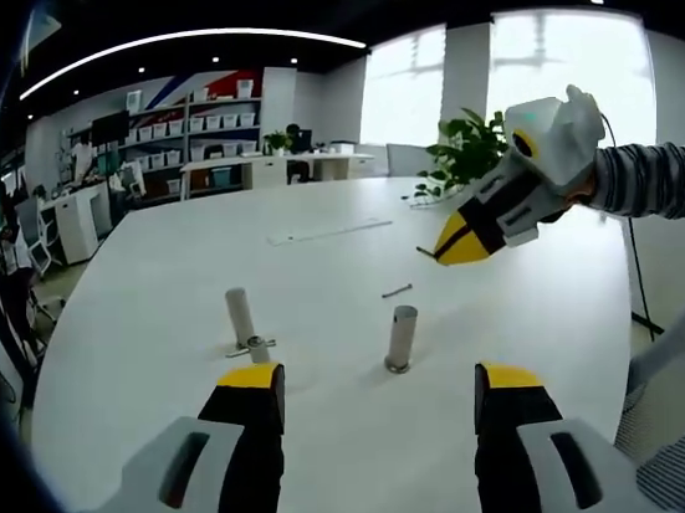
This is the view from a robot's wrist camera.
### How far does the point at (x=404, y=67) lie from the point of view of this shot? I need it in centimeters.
314.4 centimeters

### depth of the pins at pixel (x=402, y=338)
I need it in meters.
0.210 meters

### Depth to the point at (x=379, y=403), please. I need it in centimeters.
19.4 centimeters

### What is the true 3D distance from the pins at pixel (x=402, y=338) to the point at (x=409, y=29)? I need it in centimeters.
448.4 centimeters

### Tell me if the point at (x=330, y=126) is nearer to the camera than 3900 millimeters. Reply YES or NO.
NO

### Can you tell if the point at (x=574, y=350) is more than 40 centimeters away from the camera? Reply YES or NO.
NO

